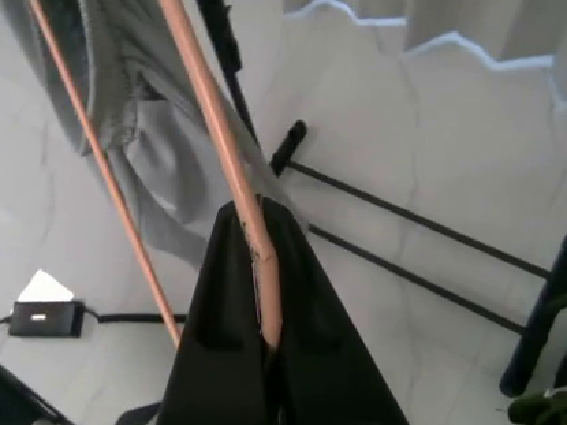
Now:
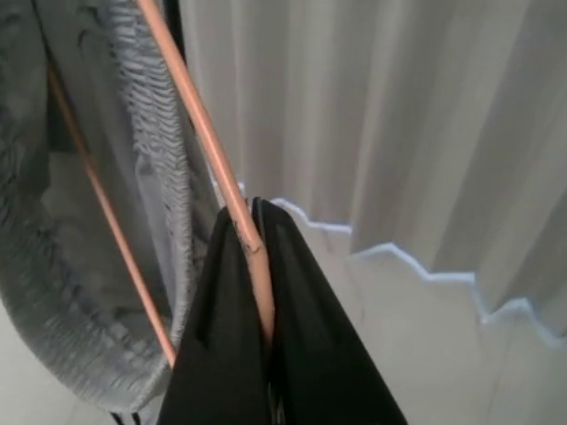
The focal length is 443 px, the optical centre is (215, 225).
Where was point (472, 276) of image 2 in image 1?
[549, 60]
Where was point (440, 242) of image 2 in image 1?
[514, 21]
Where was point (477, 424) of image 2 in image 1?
[536, 215]
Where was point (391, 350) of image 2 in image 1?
[448, 151]
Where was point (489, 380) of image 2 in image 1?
[556, 171]
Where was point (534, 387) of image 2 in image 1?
out of view
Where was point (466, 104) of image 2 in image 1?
out of view
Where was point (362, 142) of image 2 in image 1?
out of view
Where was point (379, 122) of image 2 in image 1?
out of view
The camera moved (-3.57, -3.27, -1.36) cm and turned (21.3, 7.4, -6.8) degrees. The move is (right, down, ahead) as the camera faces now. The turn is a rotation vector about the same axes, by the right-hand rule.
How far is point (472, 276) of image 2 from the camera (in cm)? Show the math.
Match in image 1: (549, 60)
Lens distortion: too large to triangulate
Estimated depth ~ 131.7 cm
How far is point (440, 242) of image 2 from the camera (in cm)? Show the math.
Match in image 1: (514, 21)
Lens distortion: too large to triangulate
Estimated depth ~ 126.9 cm
